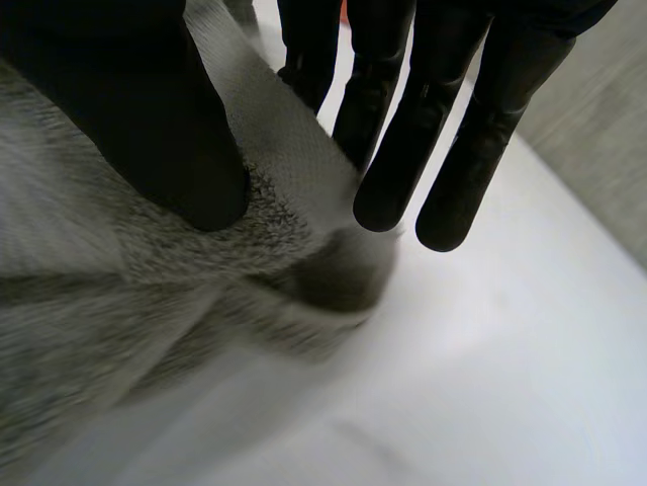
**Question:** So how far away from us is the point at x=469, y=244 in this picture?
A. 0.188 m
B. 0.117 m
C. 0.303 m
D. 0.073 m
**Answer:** C

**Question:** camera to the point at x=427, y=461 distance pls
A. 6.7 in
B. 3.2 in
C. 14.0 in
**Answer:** A

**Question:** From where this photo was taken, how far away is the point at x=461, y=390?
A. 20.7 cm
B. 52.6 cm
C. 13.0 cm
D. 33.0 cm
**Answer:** A

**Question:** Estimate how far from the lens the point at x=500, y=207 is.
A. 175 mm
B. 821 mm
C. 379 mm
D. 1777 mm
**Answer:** C

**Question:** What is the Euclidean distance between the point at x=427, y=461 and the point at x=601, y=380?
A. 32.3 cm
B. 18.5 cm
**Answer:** B

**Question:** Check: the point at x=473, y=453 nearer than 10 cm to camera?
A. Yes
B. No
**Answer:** B

